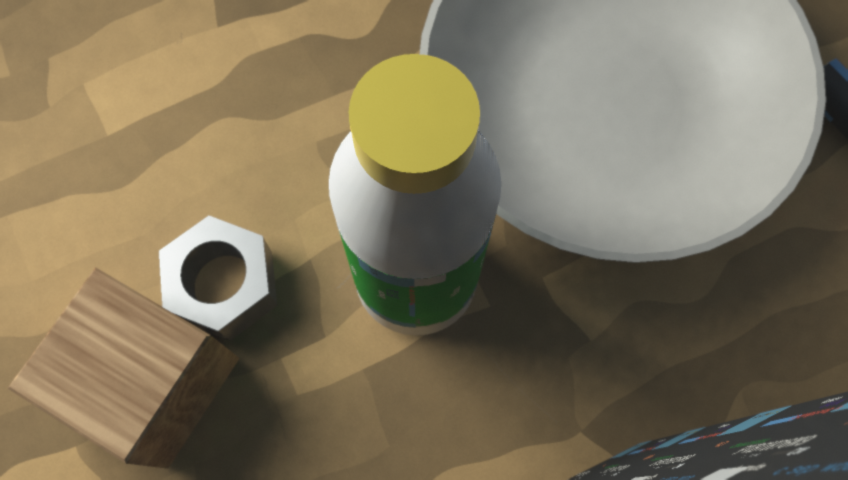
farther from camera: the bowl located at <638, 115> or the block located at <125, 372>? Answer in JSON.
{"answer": "bowl"}

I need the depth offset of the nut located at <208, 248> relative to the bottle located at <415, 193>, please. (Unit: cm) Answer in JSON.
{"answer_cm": 11.7}

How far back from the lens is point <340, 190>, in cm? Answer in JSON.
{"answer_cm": 21.7}

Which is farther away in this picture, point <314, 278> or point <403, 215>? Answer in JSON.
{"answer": "point <314, 278>"}

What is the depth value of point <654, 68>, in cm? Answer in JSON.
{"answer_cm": 34.5}

